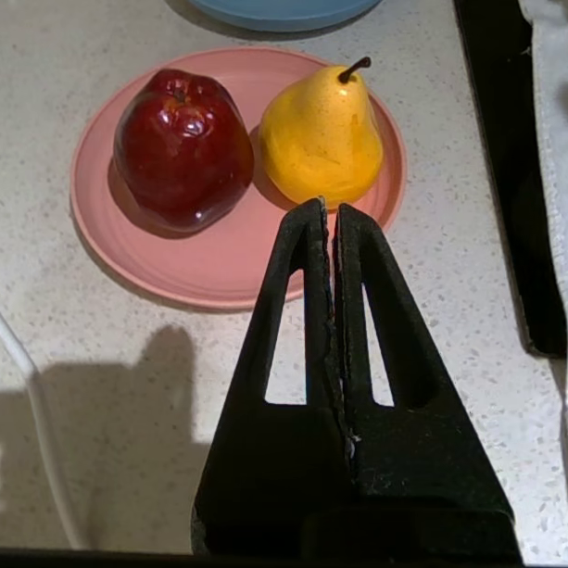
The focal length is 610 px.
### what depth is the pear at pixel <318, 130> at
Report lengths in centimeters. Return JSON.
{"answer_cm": 31.8}

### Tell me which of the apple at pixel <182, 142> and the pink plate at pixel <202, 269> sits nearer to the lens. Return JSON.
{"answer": "apple"}

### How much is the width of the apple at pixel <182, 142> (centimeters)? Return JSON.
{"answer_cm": 7.0}

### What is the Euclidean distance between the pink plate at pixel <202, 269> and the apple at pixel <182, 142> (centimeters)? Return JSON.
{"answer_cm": 8.3}

